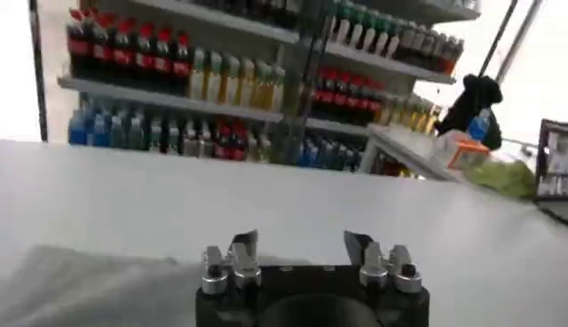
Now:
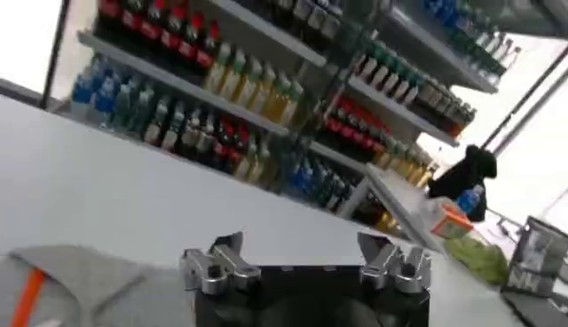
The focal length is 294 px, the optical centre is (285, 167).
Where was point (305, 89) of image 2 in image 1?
[286, 69]
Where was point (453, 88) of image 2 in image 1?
[433, 26]
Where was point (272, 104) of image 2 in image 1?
[259, 93]
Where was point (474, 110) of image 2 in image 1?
[461, 41]
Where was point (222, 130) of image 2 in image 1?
[219, 133]
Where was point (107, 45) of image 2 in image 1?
[90, 83]
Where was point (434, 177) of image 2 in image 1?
[439, 119]
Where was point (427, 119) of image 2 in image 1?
[416, 64]
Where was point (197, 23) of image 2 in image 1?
[166, 37]
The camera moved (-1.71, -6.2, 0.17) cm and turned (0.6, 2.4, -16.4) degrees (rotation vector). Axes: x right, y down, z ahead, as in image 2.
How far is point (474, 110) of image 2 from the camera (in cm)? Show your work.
Same point in image 1: (461, 41)
Lens distortion: small
With the camera's turn undone = (461, 41) rotated by (-0.6, -2.4, 16.4) degrees = (471, 99)
Shift in y = 99 - 110 = -11 px
Pixels from centre = 99 - 167 = -68 px
Depth = (focal length * move down - pixels from centre * move ahead) / shift = (294 * (-6.2) - (-68) * 0.17) / (-11) = (-1822.8 - (-11.56)) / (-11) = -1811.24 / (-11) = 164.7 cm
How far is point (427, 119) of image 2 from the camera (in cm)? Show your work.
Same point in image 1: (416, 64)
Lens distortion: small
With the camera's turn undone = (416, 64) rotated by (-0.6, -2.4, 16.4) degrees = (424, 108)
Shift in y = 108 - 119 = -11 px
Pixels from centre = 108 - 167 = -59 px
Depth = (focal length * move down - pixels from centre * move ahead) / shift = (294 * (-6.2) - (-59) * 0.17) / (-11) = (-1822.8 - (-10.03)) / (-11) = -1812.77 / (-11) = 164.8 cm
